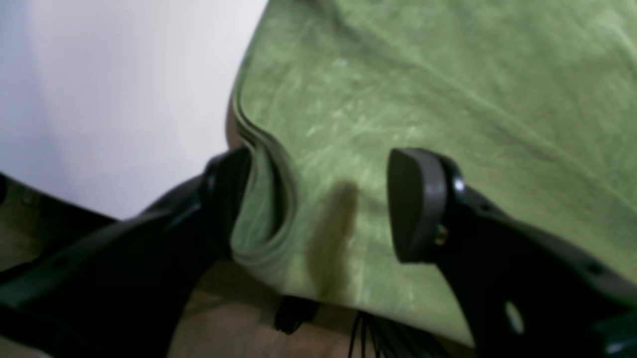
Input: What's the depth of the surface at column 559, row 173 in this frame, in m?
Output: 0.188 m.
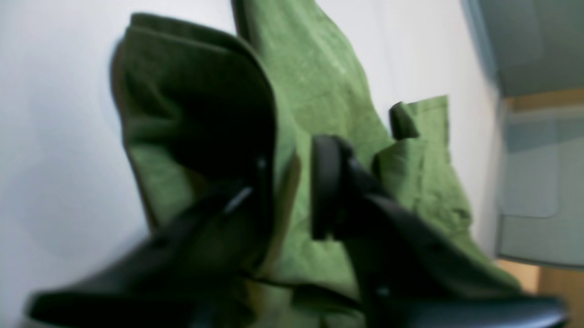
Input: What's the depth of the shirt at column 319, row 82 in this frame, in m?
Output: 0.172 m.
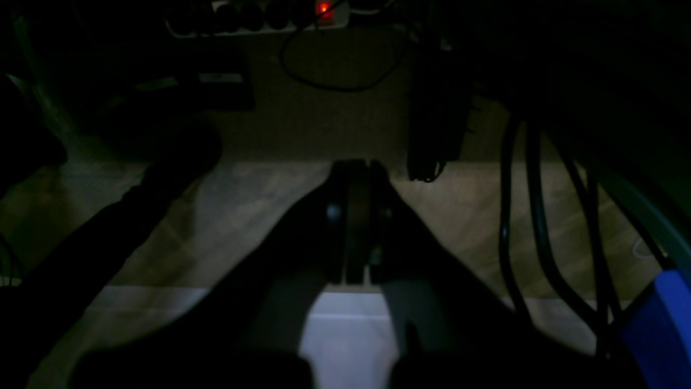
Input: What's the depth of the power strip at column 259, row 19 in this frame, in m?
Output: 0.467 m.
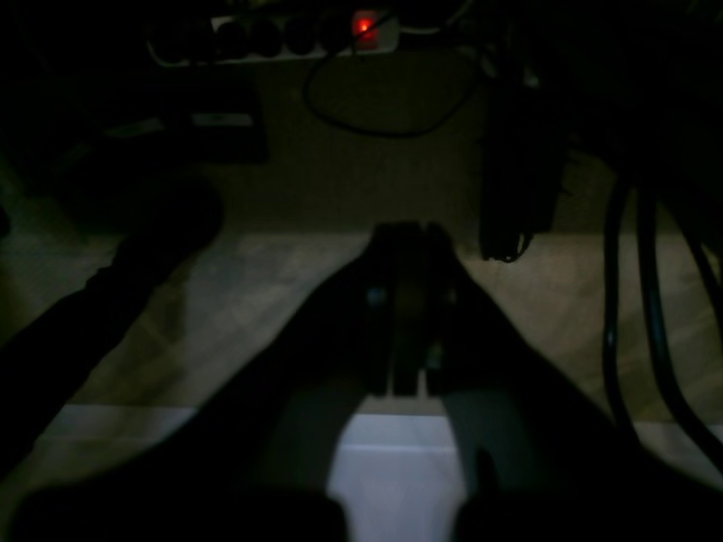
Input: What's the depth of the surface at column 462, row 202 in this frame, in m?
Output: 0.711 m.
